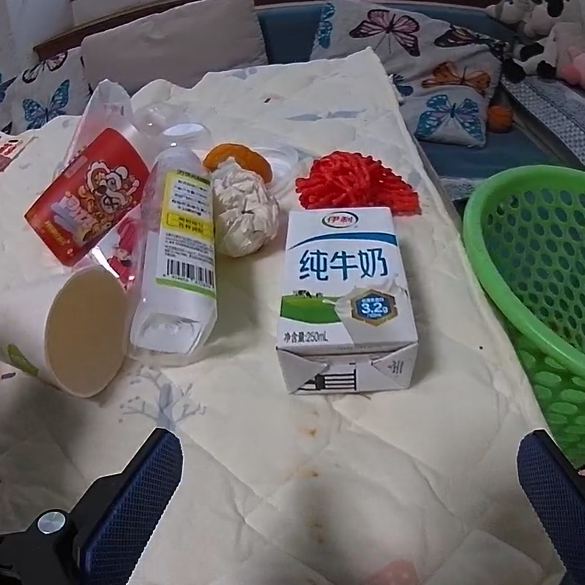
Does moving the paper cup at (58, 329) leftward, as the camera sees it, eat into the gap between it and the bottle at (175, 314)?
No
If you're looking at the paper cup in the image and want to look at the bottle at (175, 314) next, which way do you shift your gaze, left or right?
Right
